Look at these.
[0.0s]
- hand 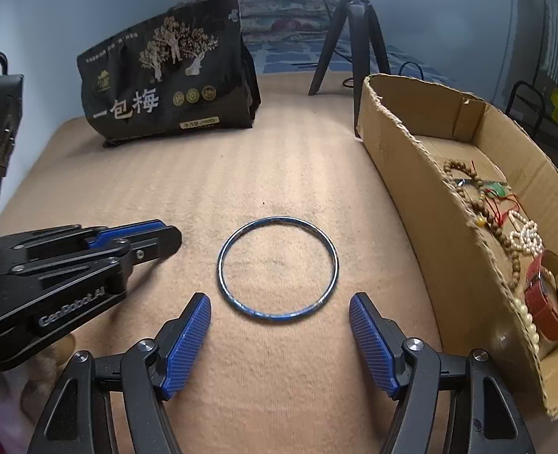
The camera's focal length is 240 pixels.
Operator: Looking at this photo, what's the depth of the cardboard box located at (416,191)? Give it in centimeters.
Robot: 11 centimeters
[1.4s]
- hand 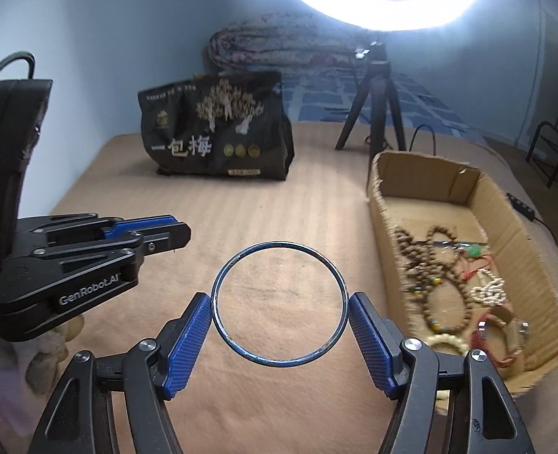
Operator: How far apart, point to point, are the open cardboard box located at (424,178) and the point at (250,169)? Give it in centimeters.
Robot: 23 centimeters
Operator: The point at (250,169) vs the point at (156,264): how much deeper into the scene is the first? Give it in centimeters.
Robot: 8 centimeters
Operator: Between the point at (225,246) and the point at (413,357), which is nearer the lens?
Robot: The point at (413,357)
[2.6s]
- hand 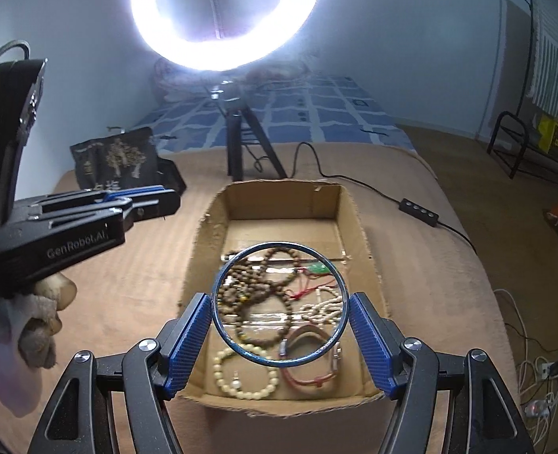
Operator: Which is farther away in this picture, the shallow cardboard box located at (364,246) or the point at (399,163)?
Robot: The point at (399,163)
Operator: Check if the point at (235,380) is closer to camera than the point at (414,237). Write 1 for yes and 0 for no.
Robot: 1
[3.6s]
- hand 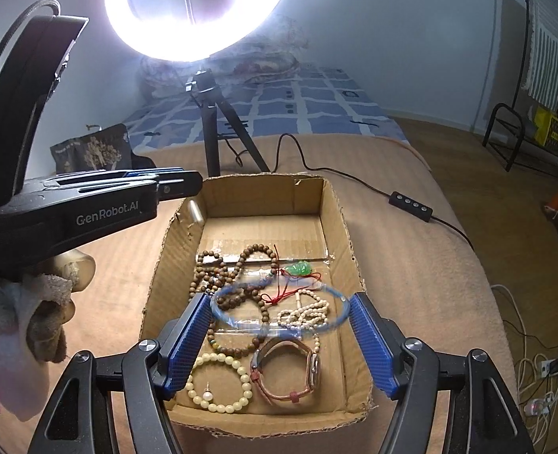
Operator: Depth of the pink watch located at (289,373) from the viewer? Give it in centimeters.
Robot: 18 centimeters
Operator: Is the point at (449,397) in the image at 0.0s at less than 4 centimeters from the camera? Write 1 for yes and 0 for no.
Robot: 0
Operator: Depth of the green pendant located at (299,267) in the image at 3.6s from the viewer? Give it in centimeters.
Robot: 26 centimeters
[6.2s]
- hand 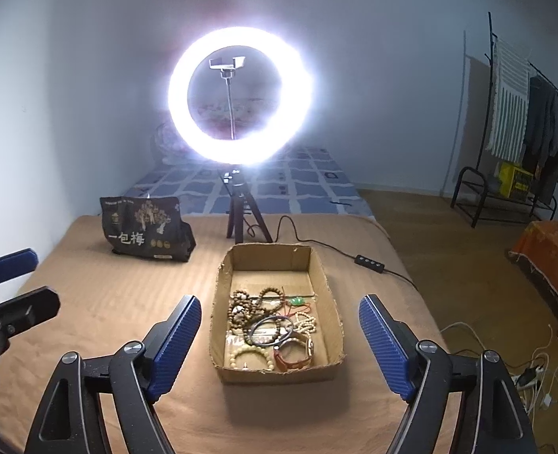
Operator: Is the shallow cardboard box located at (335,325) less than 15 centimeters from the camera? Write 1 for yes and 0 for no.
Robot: 0
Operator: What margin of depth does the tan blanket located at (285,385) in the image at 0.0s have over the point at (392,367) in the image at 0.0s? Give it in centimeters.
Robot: 3 centimeters
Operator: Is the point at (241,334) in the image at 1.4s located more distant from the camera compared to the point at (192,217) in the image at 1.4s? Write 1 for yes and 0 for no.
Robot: 0
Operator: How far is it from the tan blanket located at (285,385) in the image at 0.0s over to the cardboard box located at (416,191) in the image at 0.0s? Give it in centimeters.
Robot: 12 centimeters
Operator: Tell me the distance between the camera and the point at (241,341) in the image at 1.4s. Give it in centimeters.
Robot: 18 centimeters
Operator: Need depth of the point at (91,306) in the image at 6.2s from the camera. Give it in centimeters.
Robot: 36 centimeters
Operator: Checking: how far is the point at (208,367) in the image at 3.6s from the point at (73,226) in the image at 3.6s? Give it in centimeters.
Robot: 18 centimeters
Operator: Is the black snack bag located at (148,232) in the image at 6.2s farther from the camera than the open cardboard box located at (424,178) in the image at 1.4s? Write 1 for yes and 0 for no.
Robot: 1
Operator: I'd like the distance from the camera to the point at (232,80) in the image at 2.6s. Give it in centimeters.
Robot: 29 centimeters
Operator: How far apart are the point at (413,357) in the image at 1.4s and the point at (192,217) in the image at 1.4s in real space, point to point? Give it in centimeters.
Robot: 28 centimeters
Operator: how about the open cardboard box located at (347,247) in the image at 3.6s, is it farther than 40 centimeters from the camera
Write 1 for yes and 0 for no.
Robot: 0
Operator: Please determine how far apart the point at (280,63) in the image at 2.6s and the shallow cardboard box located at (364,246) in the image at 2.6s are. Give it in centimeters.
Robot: 96 centimeters
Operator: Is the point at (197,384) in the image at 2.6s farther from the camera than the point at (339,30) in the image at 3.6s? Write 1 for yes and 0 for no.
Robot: 0
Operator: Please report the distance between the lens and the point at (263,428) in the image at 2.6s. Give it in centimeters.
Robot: 17 centimeters
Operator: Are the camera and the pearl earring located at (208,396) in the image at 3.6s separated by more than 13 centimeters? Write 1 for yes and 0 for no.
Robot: 1
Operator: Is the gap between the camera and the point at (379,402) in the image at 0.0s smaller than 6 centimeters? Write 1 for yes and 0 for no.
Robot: 0
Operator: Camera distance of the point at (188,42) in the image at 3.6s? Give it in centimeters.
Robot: 22 centimeters
